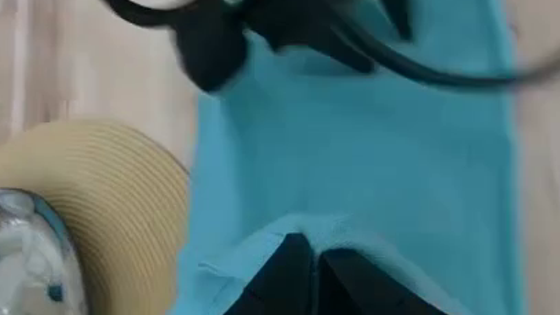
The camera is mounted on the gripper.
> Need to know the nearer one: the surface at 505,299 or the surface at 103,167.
The surface at 505,299
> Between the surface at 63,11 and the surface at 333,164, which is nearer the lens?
The surface at 333,164
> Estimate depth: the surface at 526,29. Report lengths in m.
0.267 metres
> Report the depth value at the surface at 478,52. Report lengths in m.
0.272 metres
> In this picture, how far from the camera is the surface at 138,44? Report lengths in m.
0.380 metres
